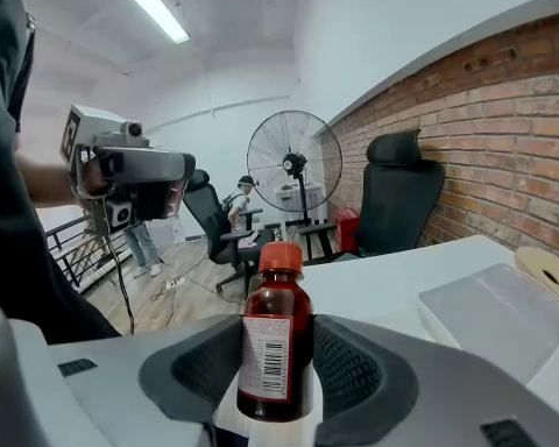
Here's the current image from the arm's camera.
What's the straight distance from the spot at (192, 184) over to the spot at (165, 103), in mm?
2348 millimetres
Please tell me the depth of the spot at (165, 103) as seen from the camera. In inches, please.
94.9 inches
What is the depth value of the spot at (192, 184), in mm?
1398 millimetres
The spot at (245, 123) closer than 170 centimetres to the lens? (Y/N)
N
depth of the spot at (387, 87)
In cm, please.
78.5 centimetres
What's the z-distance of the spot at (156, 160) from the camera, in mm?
132 millimetres
